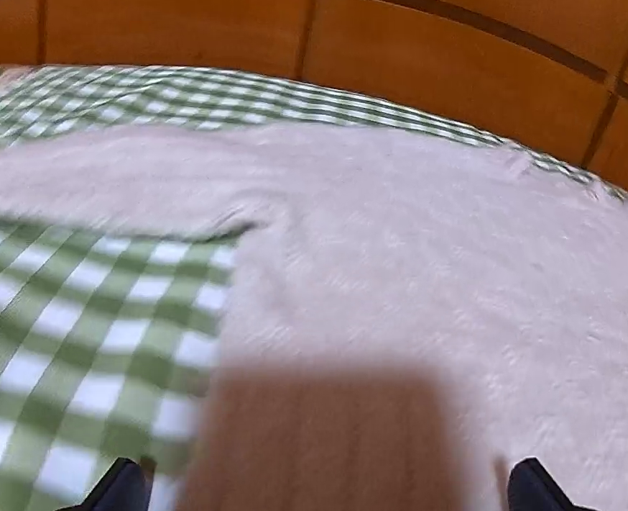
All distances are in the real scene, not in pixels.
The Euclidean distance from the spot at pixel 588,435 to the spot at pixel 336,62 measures 50 centimeters.
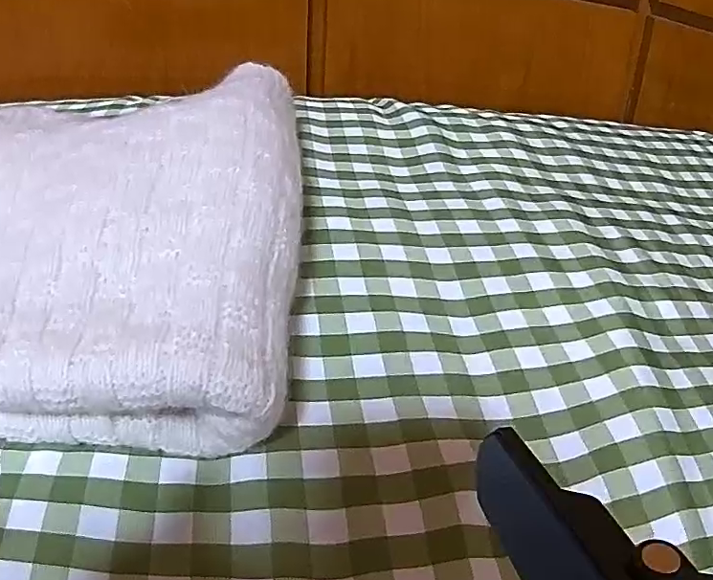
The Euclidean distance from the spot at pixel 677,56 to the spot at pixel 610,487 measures 62 centimeters.
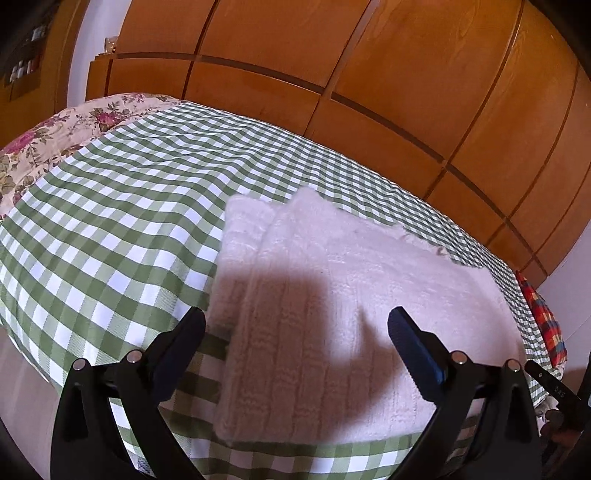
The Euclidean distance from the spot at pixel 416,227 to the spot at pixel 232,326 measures 41 centimeters.
